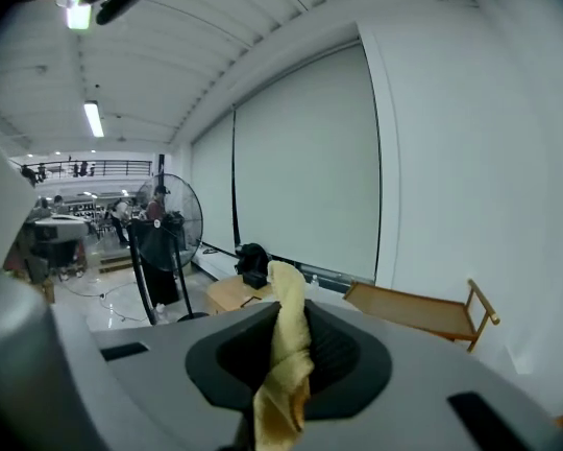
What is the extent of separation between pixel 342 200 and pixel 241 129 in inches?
63.28

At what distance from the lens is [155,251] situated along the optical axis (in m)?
1.143

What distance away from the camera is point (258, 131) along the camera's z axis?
5.338ft

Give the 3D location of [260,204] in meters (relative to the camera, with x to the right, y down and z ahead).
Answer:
(-0.239, -0.237, 1.735)

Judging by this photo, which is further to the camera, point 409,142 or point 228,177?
point 228,177

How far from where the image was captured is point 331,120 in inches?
42.07

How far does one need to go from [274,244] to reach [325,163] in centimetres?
95.3

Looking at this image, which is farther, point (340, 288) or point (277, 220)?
point (277, 220)

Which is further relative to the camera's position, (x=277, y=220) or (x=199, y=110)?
(x=199, y=110)

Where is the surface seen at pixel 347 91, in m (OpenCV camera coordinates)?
(0.489, -1.048, 0.929)

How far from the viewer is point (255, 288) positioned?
1.310 metres

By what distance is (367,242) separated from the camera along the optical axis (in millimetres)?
1017

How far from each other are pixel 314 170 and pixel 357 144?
0.397 meters

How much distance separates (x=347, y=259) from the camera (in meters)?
1.137

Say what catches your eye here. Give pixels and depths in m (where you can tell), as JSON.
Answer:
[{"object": "standing fan", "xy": [172, 222], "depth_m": 1.195}, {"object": "cloth", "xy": [287, 370]}]

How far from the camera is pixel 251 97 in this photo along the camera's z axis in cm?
165.1

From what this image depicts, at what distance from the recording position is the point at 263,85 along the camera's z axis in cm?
149.1

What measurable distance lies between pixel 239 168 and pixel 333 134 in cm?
126.7
